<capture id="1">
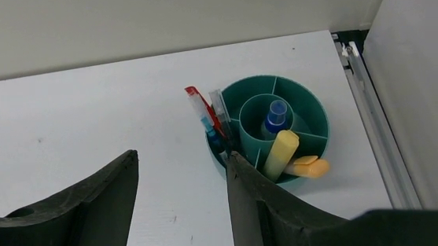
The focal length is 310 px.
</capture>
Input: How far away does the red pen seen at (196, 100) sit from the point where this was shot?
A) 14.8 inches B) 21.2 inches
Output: A
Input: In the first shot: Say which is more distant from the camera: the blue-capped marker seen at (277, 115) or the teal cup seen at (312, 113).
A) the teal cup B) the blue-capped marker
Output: A
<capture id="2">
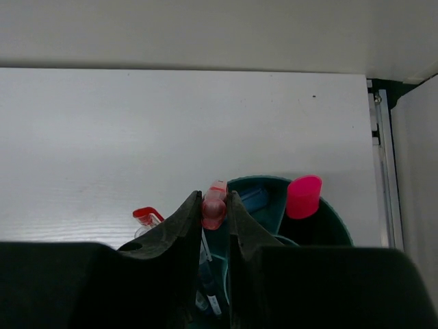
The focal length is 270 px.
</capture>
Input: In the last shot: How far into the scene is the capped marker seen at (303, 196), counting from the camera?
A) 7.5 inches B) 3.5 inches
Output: A
